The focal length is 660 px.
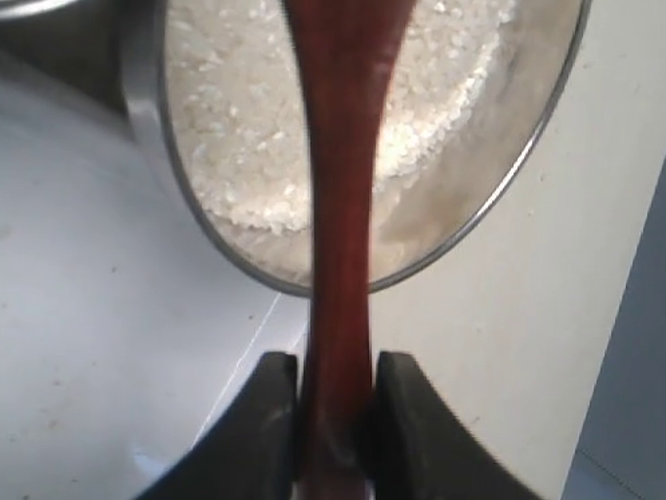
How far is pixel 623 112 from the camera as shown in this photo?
1.258ft

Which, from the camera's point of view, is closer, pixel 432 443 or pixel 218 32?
pixel 432 443

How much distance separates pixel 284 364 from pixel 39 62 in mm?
103

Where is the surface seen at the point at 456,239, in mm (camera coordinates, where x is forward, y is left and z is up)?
(198, -37, 3)

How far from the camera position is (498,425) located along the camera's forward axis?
462mm

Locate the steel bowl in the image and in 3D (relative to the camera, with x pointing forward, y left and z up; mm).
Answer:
[544, 103], at (201, -65, 45)

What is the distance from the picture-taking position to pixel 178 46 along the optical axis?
0.138 m

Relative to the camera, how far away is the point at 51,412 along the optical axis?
0.685ft

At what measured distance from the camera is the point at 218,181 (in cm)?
16.0

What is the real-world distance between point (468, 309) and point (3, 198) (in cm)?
25.3

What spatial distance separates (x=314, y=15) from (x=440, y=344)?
295 mm

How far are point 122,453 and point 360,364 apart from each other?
0.537ft

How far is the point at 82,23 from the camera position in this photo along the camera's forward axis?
0.530 ft

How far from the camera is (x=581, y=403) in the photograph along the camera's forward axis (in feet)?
1.837

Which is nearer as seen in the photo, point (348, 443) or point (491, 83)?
point (348, 443)

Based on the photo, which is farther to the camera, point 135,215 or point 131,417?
point 131,417

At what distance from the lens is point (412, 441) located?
0.086 metres

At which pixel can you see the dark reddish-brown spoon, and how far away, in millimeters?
[341, 199], 92 millimeters

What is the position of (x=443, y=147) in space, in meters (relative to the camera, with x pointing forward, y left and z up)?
(0.208, -0.035, 0.033)
